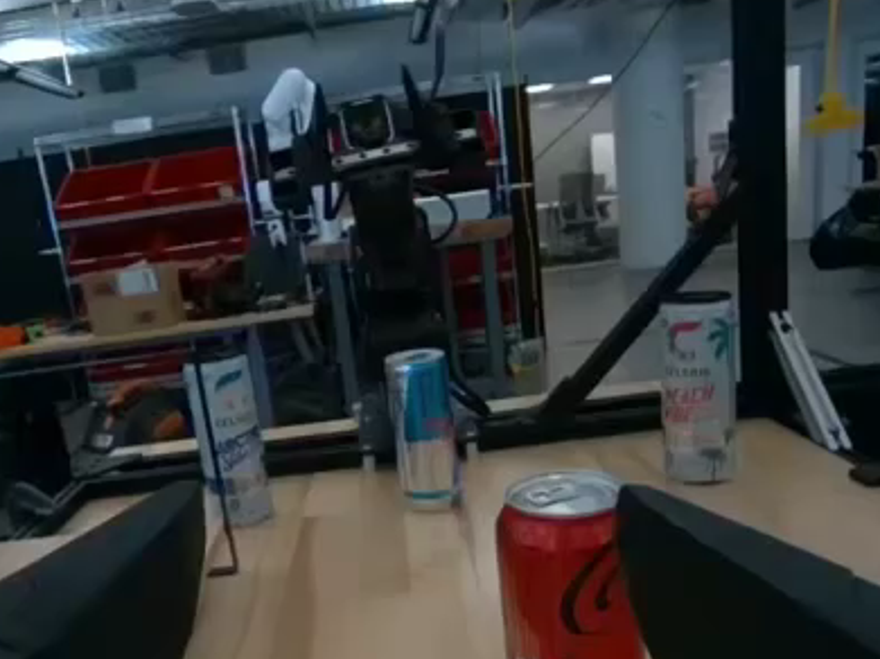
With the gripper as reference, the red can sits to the right.
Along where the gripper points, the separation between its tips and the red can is 168 mm.
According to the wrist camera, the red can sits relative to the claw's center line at 149 mm down.
